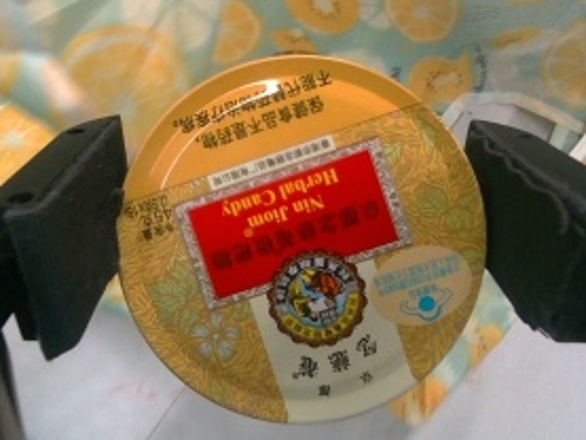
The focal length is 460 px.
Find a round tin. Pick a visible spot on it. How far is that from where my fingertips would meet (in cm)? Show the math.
Where the fingertips would meet: at (282, 170), depth ≈ 10.8 cm
Round tin: at (303, 237), depth ≈ 8.0 cm
Forward = object depth − fingertip depth = 8.0 − 10.8 = -2.8 cm
Right of the fingertips ≈ 0.2 cm
Down from the fingertips ≈ 1.3 cm
Distance = √(forward² + right² + down²) = √((-2.8)² + 0.2² + 1.3²) = 3.1 cm
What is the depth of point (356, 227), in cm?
8.0
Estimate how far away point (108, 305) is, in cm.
22.2
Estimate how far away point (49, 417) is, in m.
0.20
